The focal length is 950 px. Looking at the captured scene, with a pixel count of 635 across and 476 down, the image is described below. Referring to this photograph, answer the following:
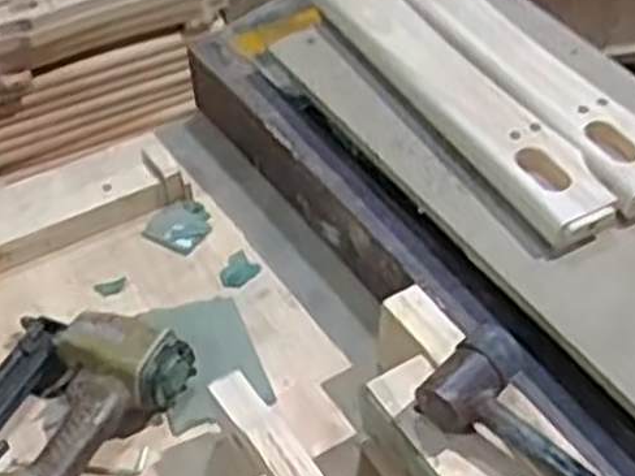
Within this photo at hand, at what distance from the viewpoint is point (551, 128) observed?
85.5 centimetres

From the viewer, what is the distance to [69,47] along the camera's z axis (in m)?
1.90

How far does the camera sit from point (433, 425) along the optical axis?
71.3cm

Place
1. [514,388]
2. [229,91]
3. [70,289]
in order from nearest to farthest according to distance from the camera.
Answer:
1. [514,388]
2. [70,289]
3. [229,91]

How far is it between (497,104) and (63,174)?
1.533ft

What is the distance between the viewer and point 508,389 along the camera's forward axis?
0.73 meters

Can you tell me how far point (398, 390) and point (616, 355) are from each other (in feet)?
0.55

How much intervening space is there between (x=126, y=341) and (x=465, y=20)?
47.9 cm

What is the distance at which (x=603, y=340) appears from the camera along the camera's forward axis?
0.72m

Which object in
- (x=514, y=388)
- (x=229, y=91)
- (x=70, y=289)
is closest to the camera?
(x=514, y=388)

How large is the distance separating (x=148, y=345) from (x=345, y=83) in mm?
339

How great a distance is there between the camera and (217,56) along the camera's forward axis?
1.06 meters

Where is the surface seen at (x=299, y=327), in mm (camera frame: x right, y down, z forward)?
(-16, 84, 887)

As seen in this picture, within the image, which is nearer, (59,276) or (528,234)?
(528,234)

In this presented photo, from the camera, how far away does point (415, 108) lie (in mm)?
915

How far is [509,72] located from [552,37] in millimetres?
112

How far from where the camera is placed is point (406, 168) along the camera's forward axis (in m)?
0.87

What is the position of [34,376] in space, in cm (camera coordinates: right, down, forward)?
(-24.5, 12.0, 81.6)

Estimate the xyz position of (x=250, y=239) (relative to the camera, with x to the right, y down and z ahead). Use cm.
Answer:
(-7.0, 0.2, 99.0)

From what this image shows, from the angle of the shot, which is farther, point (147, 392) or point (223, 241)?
point (223, 241)

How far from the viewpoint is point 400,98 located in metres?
0.93

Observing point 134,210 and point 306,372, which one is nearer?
point 306,372

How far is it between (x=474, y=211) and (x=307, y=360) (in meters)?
0.20
